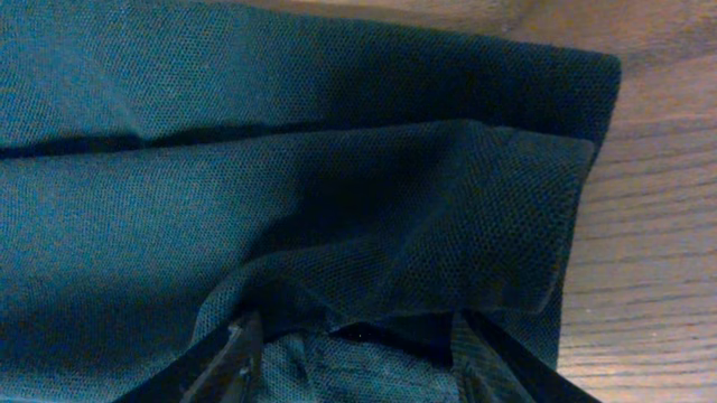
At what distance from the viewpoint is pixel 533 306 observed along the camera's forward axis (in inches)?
2.73

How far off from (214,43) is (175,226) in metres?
0.05

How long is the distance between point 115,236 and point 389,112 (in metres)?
0.08

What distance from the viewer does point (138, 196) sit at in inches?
3.80

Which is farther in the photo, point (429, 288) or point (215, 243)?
point (215, 243)

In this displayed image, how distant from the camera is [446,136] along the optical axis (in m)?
0.08

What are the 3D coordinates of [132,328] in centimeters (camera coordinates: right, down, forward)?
(-6.4, 3.7, 10.3)

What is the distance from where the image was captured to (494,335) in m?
0.08

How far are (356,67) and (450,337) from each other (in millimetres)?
73

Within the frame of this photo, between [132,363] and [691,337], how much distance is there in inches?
5.97

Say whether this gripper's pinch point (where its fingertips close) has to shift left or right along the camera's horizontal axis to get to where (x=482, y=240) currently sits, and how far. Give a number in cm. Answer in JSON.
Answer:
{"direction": "right", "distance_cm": 2.5}

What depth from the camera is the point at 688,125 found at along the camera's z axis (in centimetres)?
8.6

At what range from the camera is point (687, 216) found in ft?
0.30

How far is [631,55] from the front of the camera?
0.09 m

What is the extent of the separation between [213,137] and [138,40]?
29 millimetres

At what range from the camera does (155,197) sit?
0.10m

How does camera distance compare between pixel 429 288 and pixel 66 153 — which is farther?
pixel 66 153

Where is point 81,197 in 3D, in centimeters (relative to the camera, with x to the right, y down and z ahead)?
(-7.6, -0.1, 10.0)

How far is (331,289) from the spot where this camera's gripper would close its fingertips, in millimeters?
22

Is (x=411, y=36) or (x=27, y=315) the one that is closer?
(x=411, y=36)

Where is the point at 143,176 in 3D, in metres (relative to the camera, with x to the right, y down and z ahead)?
(-0.055, -0.006, 0.095)

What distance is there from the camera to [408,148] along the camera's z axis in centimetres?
8.5

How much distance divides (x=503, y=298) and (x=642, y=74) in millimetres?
65

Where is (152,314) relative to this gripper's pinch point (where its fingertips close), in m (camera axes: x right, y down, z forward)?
(-0.058, -0.002, 0.009)
